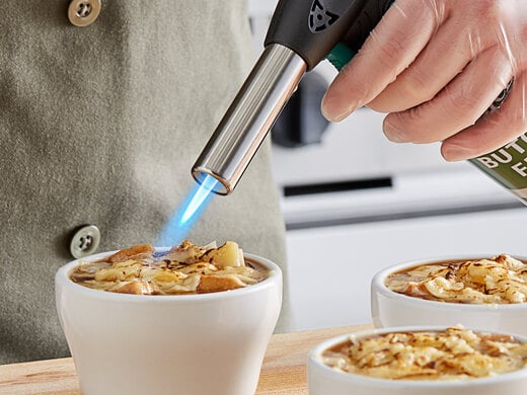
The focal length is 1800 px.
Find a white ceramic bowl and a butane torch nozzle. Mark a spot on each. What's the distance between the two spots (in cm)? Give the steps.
White ceramic bowl: pixel (168, 347), depth ≈ 81.2 cm
Butane torch nozzle: pixel (250, 116), depth ≈ 79.9 cm
Difference across the image ≈ 11.1 cm
Depth difference = 81.2 - 79.9 = 1.3 cm
Straight-line distance = √(difference across the image² + depth difference²) = √(11.1² + 1.3²) = 11.2 cm
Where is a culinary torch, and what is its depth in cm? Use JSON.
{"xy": [310, 22], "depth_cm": 81.2}
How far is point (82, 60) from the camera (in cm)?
99.7
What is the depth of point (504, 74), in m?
0.876
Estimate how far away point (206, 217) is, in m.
1.061
